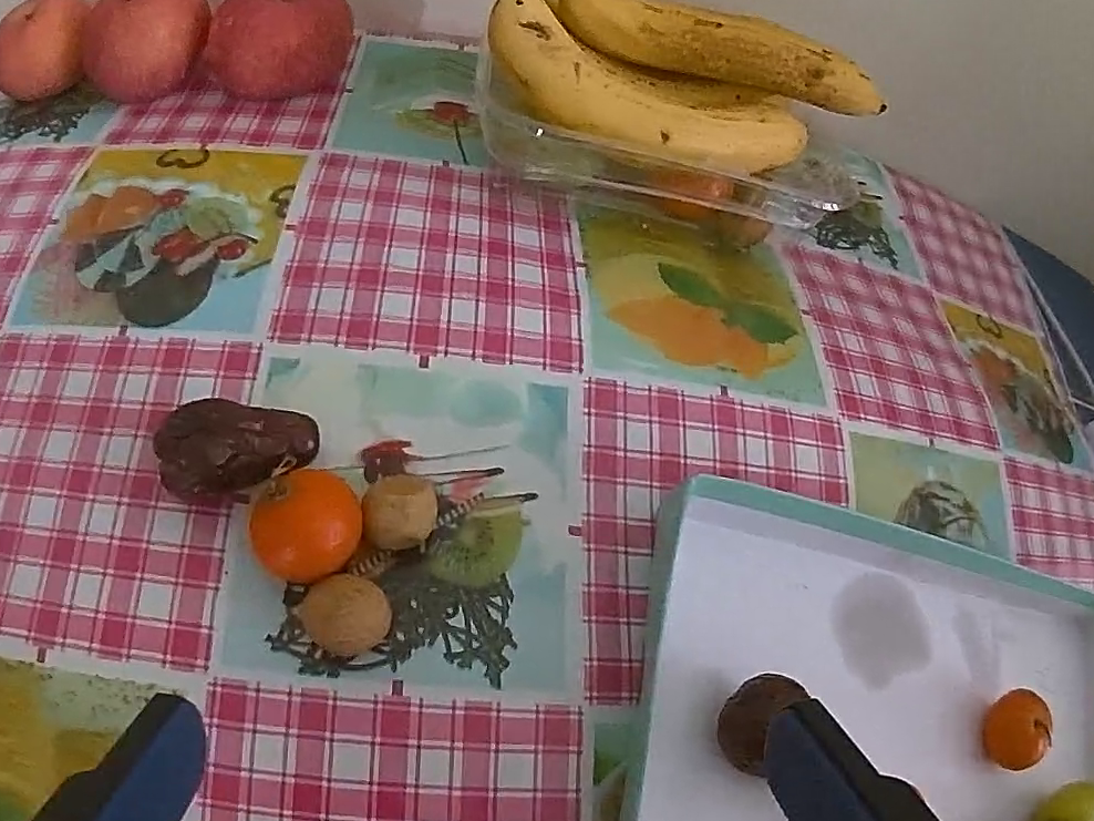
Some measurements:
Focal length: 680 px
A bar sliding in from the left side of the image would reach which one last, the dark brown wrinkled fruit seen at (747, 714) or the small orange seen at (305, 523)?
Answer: The dark brown wrinkled fruit.
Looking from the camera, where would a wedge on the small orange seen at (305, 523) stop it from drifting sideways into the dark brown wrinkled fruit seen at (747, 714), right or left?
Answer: Right.
